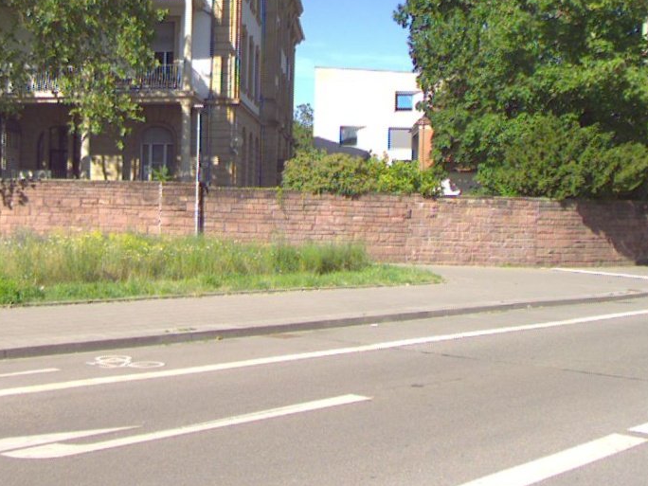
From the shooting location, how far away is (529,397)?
9094 millimetres

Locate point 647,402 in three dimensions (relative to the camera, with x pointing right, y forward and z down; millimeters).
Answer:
(2751, 9195, 1346)

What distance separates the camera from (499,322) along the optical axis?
52.6 feet

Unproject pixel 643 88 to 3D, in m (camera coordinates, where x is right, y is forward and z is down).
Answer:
(10.05, 33.80, -4.87)

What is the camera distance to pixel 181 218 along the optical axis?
29.8m

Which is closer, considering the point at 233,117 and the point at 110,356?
the point at 110,356

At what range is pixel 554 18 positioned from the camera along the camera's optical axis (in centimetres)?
3549

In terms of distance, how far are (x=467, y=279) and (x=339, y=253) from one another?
10.8ft

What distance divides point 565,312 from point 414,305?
2.99 metres

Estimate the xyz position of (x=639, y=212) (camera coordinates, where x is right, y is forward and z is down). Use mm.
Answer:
(11029, 37623, -1083)

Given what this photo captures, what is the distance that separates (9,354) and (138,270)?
316 inches

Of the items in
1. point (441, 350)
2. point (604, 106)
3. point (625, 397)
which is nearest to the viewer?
point (625, 397)

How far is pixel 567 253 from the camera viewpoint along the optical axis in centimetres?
3509

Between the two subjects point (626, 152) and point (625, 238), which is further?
point (625, 238)

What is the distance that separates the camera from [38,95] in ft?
130

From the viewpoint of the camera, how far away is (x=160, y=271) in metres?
18.5

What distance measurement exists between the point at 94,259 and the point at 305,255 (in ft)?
19.3

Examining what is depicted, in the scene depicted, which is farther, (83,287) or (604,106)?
(604,106)

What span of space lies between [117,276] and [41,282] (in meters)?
1.93

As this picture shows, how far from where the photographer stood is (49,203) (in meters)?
29.6

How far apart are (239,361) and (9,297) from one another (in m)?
4.72

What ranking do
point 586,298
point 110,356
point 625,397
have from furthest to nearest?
1. point 586,298
2. point 110,356
3. point 625,397

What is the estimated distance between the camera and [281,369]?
1015 centimetres
